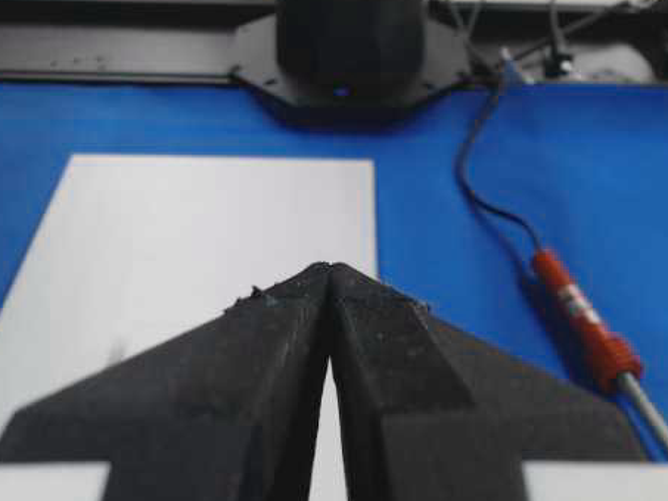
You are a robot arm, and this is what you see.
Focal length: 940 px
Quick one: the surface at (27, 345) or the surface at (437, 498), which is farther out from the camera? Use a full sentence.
Measured from the camera, the farther of the surface at (437, 498) and the surface at (27, 345) is the surface at (27, 345).
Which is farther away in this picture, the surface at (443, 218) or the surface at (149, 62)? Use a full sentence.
Ranking the surface at (443, 218) and the surface at (149, 62) by depth, the farther comes out as the surface at (149, 62).
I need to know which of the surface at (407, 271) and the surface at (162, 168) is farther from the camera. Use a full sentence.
Of the surface at (407, 271) and the surface at (162, 168), the camera is farther from the surface at (162, 168).
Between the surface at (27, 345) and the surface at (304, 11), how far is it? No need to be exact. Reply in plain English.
Straight-line distance, the surface at (304, 11) to the surface at (27, 345): 34 centimeters.
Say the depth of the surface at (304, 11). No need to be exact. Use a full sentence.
Relative to the camera, the surface at (304, 11) sits at a depth of 71 centimeters.
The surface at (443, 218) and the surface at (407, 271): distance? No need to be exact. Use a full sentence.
The 3D distance between the surface at (443, 218) and the surface at (407, 271) comes to 7 centimeters.
